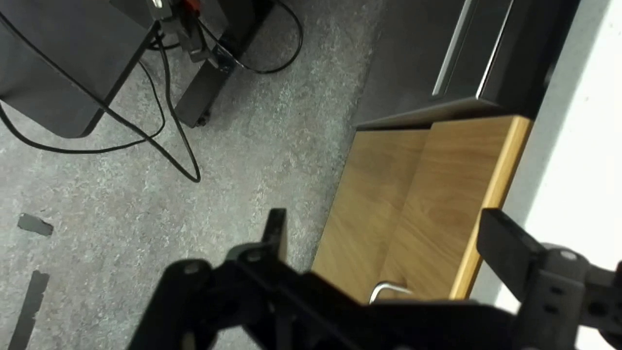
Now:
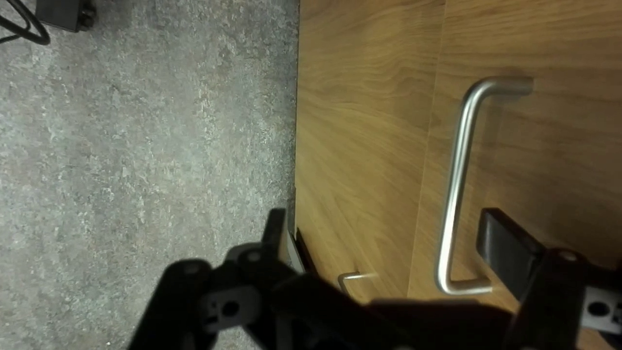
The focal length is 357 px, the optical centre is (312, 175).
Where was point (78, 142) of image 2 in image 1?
[161, 197]
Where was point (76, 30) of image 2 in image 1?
[193, 126]
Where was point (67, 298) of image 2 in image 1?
[100, 314]
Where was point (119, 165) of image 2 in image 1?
[182, 222]
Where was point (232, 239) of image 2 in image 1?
hidden
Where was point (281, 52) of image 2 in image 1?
[328, 174]
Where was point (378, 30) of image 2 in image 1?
[379, 208]
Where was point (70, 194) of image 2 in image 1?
[139, 232]
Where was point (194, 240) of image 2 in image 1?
hidden
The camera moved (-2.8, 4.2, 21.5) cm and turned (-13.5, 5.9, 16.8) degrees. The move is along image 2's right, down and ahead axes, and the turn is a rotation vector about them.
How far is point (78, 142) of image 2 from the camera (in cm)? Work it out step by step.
Match in image 1: (161, 197)
Lens distortion: small
Without the rotation = (161, 197) rotated by (13.5, -5.9, -16.8) degrees = (117, 163)
Shift in x = 117 - 78 = 39 px
Pixels from centre = 117 - 312 = -195 px
Depth = (focal length × move right - pixels from centre × move ahead) / shift = (357 × (-2.8) - (-195) × 21.5) / 39 = (-999.6 - (-4192.5)) / 39 = 3192.9 / 39 = 81.9 cm
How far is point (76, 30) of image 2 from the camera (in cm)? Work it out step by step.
Match in image 1: (193, 126)
Lens distortion: small
Without the rotation = (193, 126) rotated by (13.5, -5.9, -16.8) degrees = (120, 80)
Shift in y = 80 - 30 = 50 px
Pixels from centre = 80 - 175 = -95 px
Depth = (focal length × move down - pixels from centre × move ahead) / shift = (357 × 4.2 - (-95) × 21.5) / 50 = (1499.4 - (-2042.5)) / 50 = 3541.9 / 50 = 70.8 cm
